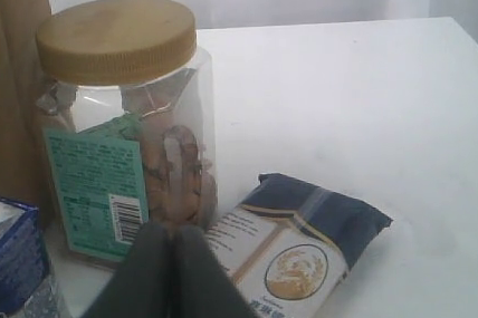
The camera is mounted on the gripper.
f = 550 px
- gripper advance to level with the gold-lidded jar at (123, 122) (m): 0.200
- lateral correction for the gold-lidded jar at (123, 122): left
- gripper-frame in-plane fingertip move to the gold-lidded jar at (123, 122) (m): left 0.026; down 0.042
